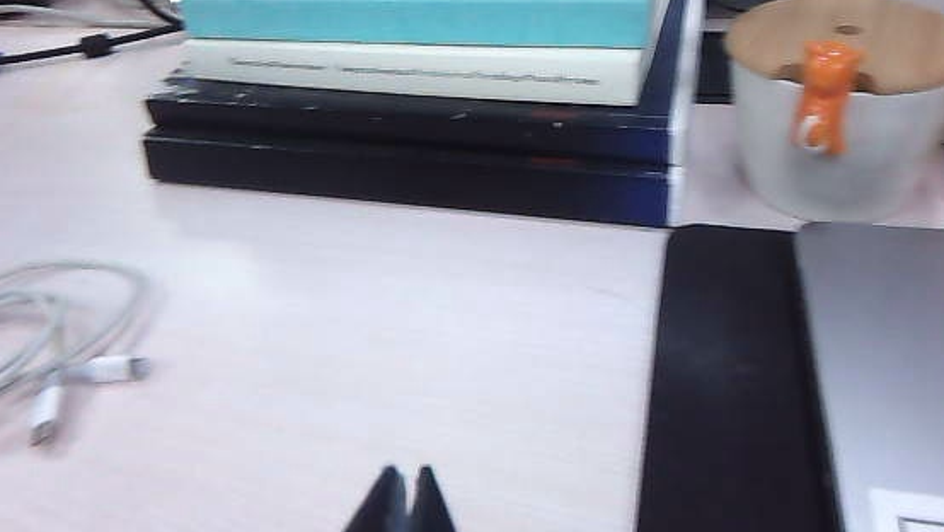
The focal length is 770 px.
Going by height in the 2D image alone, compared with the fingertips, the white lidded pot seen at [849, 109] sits higher.
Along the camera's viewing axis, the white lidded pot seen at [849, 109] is 31.8cm out.
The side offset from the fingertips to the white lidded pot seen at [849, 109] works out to 15.2cm right.
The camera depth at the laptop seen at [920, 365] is 26.3cm.
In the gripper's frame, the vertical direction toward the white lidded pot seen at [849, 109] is down.
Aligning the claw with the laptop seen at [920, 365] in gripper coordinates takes 15.3cm right and 11.1cm down.
